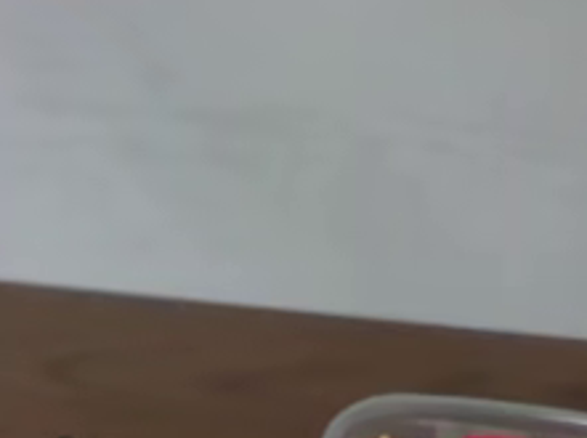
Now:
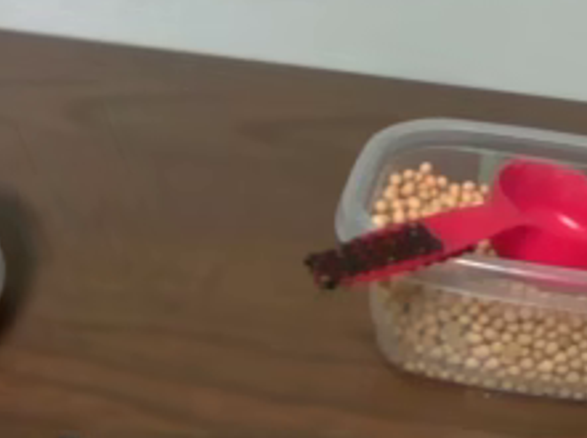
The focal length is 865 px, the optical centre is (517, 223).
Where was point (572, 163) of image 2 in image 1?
[522, 431]
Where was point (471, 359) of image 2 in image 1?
out of view
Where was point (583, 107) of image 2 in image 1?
[538, 341]
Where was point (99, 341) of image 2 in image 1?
out of view
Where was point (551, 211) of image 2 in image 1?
out of view
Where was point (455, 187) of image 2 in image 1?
out of view
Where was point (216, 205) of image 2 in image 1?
out of view
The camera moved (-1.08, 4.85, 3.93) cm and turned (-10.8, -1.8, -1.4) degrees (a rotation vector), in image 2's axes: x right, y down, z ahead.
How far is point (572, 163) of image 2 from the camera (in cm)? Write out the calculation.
Same point in image 1: (522, 431)
Lens distortion: small
With the camera's turn undone = (522, 431) rotated by (10.8, 1.8, 1.4) degrees = (546, 265)
Shift in y = 265 − 163 = 102 px
Pixels from centre = 265 − 223 = 42 px
Depth = (focal length × move down − pixels from centre × move ahead) ÷ shift = (865 × 4.85 − 42 × 3.93) ÷ 102 = (4195.25 − 165.06) ÷ 102 = 4030.19 ÷ 102 = 39.5 cm
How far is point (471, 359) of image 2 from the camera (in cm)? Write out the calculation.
Same point in image 1: out of view, so can't triangulate
Depth by eye ≈ 33.6 cm
